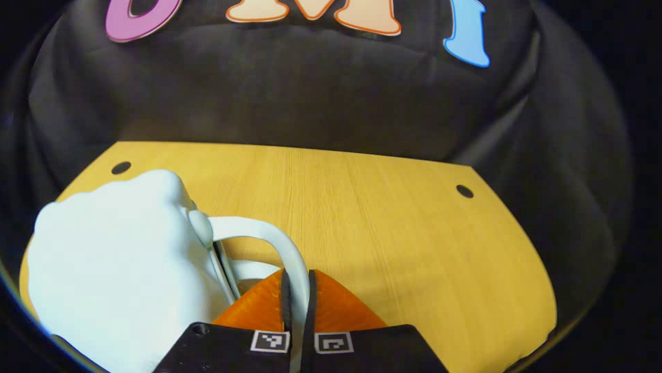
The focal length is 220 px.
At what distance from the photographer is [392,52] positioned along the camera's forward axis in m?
0.372

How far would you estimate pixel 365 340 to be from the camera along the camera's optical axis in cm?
6.4

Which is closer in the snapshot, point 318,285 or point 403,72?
point 318,285

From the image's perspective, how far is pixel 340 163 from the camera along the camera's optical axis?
1.652ft

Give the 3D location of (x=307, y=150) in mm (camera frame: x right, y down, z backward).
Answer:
(-57, -99, -525)

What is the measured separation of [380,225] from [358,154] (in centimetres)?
25.4

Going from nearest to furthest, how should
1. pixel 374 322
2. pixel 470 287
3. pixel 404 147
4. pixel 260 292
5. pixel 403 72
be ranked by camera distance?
pixel 374 322
pixel 260 292
pixel 470 287
pixel 403 72
pixel 404 147

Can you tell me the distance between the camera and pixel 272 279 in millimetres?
123

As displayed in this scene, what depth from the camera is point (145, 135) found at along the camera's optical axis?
0.417 m

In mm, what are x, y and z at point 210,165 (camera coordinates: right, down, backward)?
(-251, -49, -409)

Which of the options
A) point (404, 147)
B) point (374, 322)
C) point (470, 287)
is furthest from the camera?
point (404, 147)

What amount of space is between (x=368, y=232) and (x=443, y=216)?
0.611ft

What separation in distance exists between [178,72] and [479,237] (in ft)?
2.442

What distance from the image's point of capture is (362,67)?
39.4cm

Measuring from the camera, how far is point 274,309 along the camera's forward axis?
9.0 centimetres

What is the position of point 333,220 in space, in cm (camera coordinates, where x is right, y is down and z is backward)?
(0.5, 6.2, -35.5)

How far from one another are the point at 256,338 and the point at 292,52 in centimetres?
46.3

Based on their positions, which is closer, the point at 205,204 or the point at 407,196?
the point at 205,204

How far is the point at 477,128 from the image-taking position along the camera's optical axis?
541 mm

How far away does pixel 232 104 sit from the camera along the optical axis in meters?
0.412

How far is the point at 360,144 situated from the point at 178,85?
0.463 m

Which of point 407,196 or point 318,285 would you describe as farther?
point 407,196

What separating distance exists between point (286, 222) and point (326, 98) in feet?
0.988
